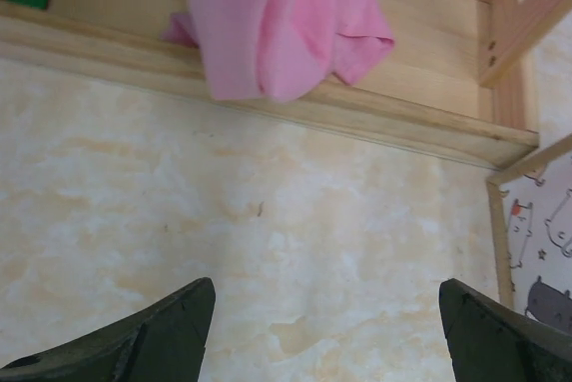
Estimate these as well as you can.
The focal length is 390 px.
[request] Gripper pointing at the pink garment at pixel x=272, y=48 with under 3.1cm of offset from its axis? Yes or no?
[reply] no
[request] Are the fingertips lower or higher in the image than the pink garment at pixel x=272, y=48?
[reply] Lower.
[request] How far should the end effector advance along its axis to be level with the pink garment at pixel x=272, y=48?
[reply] Approx. 14.1cm.
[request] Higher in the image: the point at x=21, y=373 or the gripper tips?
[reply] The gripper tips.
